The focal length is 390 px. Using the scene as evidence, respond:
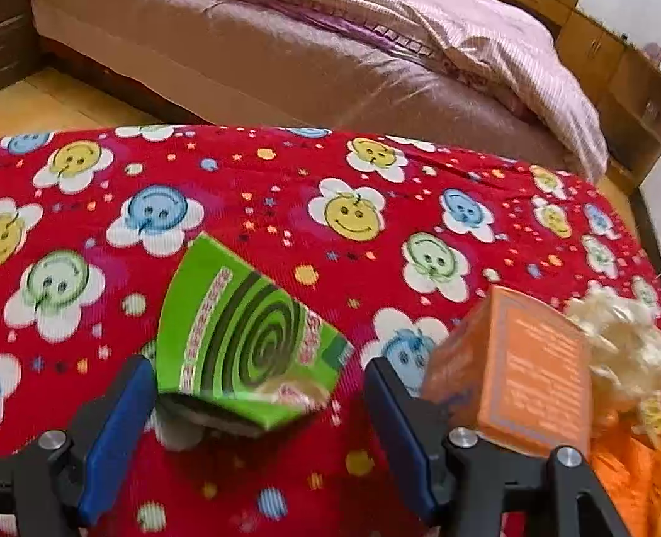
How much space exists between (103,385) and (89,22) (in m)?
1.288

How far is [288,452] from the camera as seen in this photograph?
0.361 feet

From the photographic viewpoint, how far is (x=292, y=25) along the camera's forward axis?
69.3 centimetres

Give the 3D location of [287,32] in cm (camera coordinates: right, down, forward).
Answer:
(-7.1, -48.8, 69.3)

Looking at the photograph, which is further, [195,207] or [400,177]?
[400,177]

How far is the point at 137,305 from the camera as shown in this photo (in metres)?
0.124

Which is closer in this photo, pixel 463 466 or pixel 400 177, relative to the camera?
pixel 463 466

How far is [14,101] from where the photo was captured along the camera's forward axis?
0.966 meters

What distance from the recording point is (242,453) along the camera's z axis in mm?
106

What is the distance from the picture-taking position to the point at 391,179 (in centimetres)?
20.4

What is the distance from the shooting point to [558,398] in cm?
9.3

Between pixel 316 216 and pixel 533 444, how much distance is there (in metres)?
0.129

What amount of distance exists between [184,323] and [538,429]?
10.9 centimetres

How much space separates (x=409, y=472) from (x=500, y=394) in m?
0.031

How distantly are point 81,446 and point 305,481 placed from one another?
67 millimetres

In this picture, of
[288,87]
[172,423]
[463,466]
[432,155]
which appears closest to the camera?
[463,466]

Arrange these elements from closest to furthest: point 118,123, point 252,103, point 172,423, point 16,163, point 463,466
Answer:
1. point 463,466
2. point 172,423
3. point 16,163
4. point 252,103
5. point 118,123

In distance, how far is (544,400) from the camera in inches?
3.61

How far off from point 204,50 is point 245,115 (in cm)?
19.4

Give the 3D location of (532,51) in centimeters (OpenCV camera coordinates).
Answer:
(44.0, -43.5, 63.3)

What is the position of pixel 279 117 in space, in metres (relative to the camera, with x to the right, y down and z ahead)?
(-0.107, -0.340, 0.820)

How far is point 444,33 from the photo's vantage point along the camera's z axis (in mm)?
629

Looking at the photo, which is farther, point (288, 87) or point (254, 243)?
point (288, 87)
